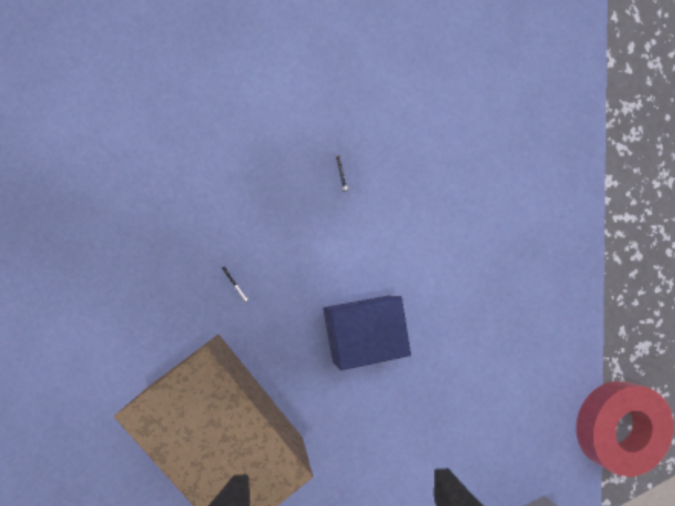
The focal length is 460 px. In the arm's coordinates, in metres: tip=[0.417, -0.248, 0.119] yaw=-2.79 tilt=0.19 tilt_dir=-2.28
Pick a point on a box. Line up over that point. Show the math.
Box: at (218, 431)
Going straight down, the gripper lands at: (297, 375)
Gap right in the image ≈ -0.047 m
Gap up in the image ≈ -0.014 m
Image right, in the arm's axes = (cos(yaw), sin(yaw)) = (cos(-2.79), sin(-2.79)) = (-0.939, -0.344)
Image up, in the arm's axes = (-sin(yaw), cos(yaw)) = (0.344, -0.939)
Move = gap right * image right + gap up * image up = -0.047 * (-0.939, -0.344) + (-0.014) * (0.344, -0.939) = (0.039, 0.029) m
Target = tip + move = (0.417, -0.248) + (0.039, 0.029) = (0.456, -0.219) m
Distance to move = sqrt(0.039^2 + 0.029^2) = 0.049 m
Lined up to begin with (within 0.02 m)? 0.049 >= 0.02, so no
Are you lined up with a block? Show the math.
Block: at (367, 331)
Going straight down, the gripper lands at: (297, 375)
Gap right in the image ≈ 0.040 m
Gap up in the image ≈ 0.031 m
Image right, in the arm's axes = (cos(yaw), sin(yaw)) = (cos(-2.79), sin(-2.79)) = (-0.939, -0.344)
Image up, in the arm's axes = (-sin(yaw), cos(yaw)) = (0.344, -0.939)
Move = gap right * image right + gap up * image up = 0.040 * (-0.939, -0.344) + 0.031 * (0.344, -0.939) = (-0.027, -0.043) m
Target = tip + move = (0.417, -0.248) + (-0.027, -0.043) = (0.390, -0.291) m
Distance to move = sqrt((-0.027)^2 + (-0.043)^2) = 0.051 m
Lined up (within 0.02 m)? 0.051 >= 0.02, so no
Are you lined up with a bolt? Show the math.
Bolt: at (235, 284)
Going straight down, the gripper lands at: (297, 375)
Gap right in the image ≈ -0.039 m
Gap up in the image ≈ 0.062 m
Image right, in the arm's axes = (cos(yaw), sin(yaw)) = (cos(-2.79), sin(-2.79)) = (-0.939, -0.344)
Image up, in the arm's axes = (-sin(yaw), cos(yaw)) = (0.344, -0.939)
Move = gap right * image right + gap up * image up = -0.039 * (-0.939, -0.344) + 0.062 * (0.344, -0.939) = (0.058, -0.045) m
Target = tip + move = (0.417, -0.248) + (0.058, -0.045) = (0.475, -0.293) m
Distance to move = sqrt(0.058^2 + (-0.045)^2) = 0.073 m
Lined up (within 0.02 m)? 0.073 >= 0.02, so no
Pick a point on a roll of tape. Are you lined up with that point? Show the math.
Roll of tape: at (642, 434)
Going straight down, the gripper lands at: (297, 375)
Gap right in the image ≈ 0.261 m
Gap up in the image ≈ -0.060 m
Image right, in the arm's axes = (cos(yaw), sin(yaw)) = (cos(-2.79), sin(-2.79)) = (-0.939, -0.344)
Image up, in the arm's axes = (-sin(yaw), cos(yaw)) = (0.344, -0.939)
Move = gap right * image right + gap up * image up = 0.261 * (-0.939, -0.344) + (-0.060) * (0.344, -0.939) = (-0.266, -0.033) m
Target = tip + move = (0.417, -0.248) + (-0.266, -0.033) = (0.151, -0.281) m
Distance to move = sqrt((-0.266)^2 + (-0.033)^2) = 0.268 m
Lined up (within 0.02 m)? 0.268 >= 0.02, so no
